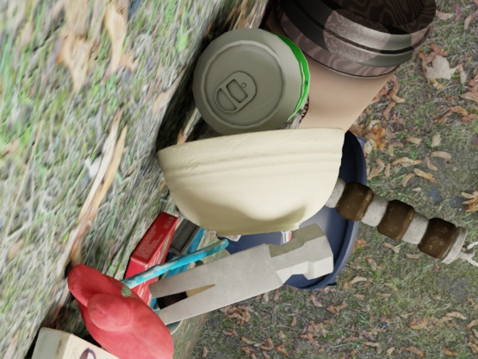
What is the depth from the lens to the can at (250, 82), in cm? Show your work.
Opposite edges: (192, 82), (309, 81)
Real span across the line of sight ≈ 10.1 cm
Span in pixels = √((309 - 192)² + (82 - 81)²) = 117 px
Focal length ≈ 790 px
Depth = focal length × real span / span in pixels = 790 × 10.1 / 117 = 68.2 cm
